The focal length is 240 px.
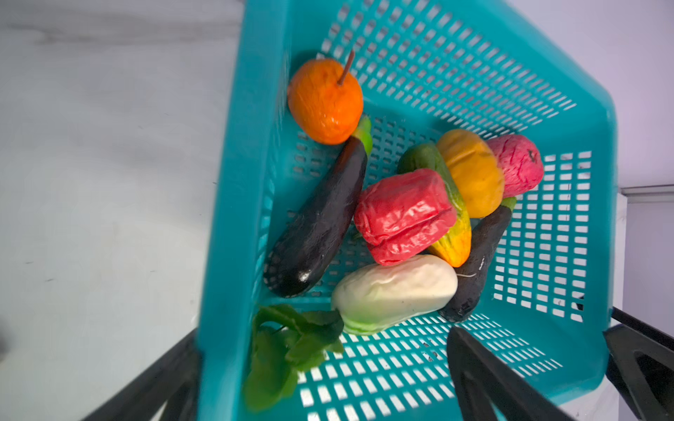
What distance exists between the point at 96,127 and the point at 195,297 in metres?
0.124

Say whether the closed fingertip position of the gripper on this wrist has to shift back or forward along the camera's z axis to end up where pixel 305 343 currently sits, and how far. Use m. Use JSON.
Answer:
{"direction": "forward", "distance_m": 0.045}

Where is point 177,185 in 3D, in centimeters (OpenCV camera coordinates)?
(-11.1, -1.4, 17.1)

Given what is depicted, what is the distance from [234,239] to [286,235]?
0.087 metres

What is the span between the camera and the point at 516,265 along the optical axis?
11.15 inches

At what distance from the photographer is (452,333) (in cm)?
9.3

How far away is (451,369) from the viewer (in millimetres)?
94

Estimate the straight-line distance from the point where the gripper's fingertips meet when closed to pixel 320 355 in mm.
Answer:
52

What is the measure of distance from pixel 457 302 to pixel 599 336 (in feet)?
0.420

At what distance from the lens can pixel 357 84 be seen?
0.185m

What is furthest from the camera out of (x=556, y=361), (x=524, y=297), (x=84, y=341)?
(x=524, y=297)

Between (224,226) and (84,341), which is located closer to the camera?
(224,226)

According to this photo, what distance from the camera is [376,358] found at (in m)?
0.173

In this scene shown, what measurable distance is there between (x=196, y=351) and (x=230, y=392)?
0.020m

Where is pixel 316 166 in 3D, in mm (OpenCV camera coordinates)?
(-13, -35, 216)

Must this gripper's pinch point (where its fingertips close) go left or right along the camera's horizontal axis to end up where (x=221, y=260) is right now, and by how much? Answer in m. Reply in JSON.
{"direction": "left", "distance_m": 0.039}

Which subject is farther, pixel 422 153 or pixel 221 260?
pixel 422 153

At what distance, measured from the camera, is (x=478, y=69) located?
7.65 inches

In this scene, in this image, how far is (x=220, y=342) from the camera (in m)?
0.086

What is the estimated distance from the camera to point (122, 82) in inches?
6.26

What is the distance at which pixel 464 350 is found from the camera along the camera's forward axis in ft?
0.274

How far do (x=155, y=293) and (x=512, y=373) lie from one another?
200 millimetres

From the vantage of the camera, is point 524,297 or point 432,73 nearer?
point 432,73

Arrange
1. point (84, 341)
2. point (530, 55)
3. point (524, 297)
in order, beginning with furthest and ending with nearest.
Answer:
1. point (524, 297)
2. point (530, 55)
3. point (84, 341)

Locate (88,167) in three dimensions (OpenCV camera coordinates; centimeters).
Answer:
(-15.4, -2.4, 15.1)

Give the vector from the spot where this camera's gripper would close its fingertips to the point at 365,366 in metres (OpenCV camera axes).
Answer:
(0.025, 0.052, 0.070)

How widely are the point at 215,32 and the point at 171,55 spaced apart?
3.7 cm
